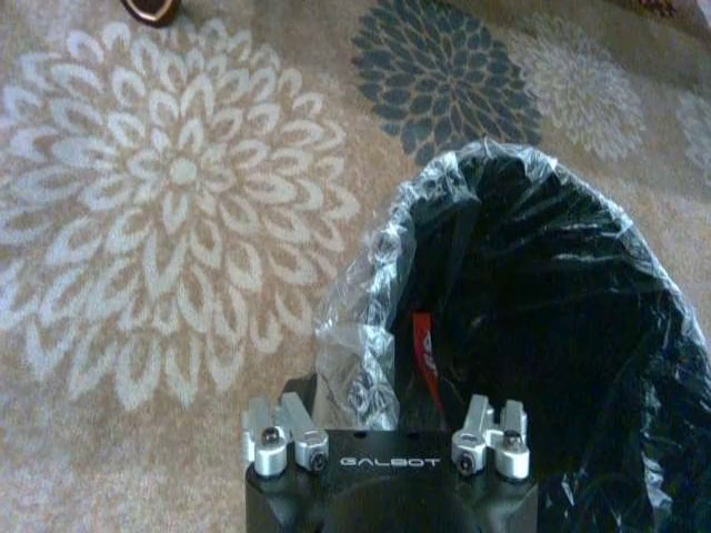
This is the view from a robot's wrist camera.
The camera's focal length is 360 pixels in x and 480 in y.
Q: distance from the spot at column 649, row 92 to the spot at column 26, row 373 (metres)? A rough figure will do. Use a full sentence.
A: The distance of the spot at column 649, row 92 from the spot at column 26, row 373 is about 1.17 metres.
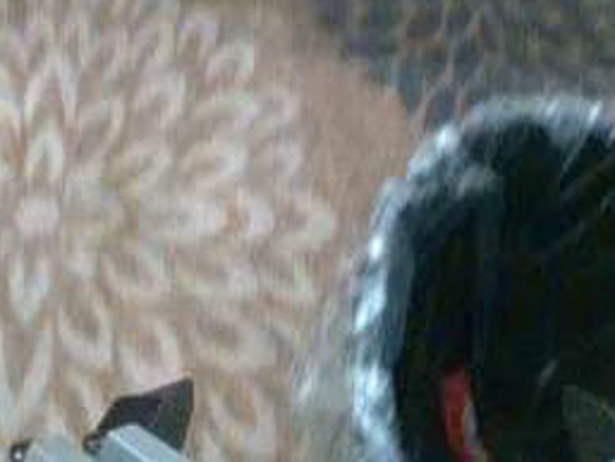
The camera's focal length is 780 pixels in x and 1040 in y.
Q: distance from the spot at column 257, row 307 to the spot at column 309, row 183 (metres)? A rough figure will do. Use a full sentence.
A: The distance of the spot at column 257, row 307 from the spot at column 309, row 183 is about 0.10 metres.
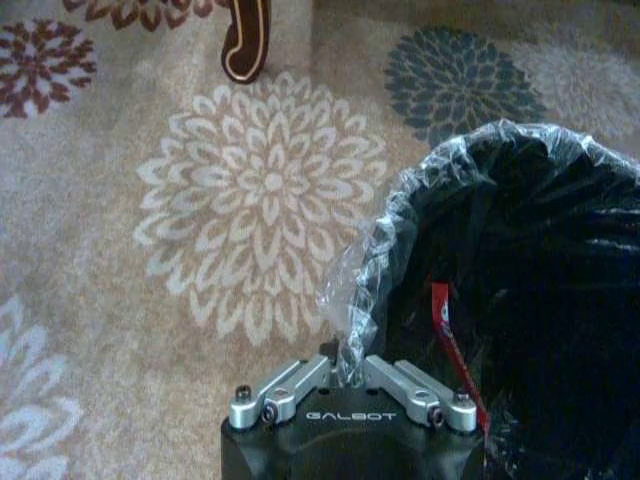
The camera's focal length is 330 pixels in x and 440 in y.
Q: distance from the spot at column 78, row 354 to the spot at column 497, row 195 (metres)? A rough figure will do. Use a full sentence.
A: The distance of the spot at column 78, row 354 from the spot at column 497, row 195 is about 0.50 metres.
